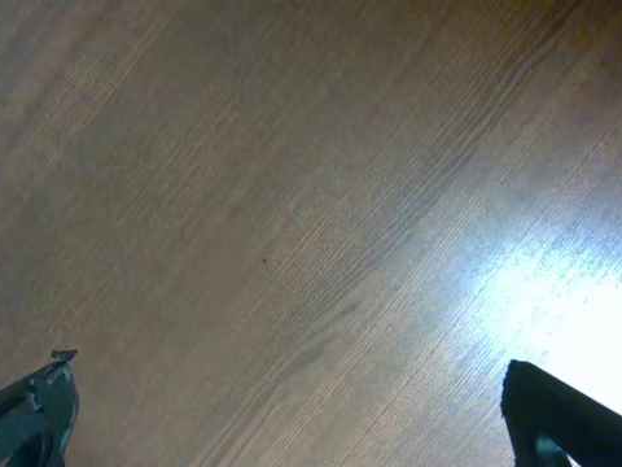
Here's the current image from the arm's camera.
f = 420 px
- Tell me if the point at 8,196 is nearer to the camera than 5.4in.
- No
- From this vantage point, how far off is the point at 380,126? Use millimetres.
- 361mm.
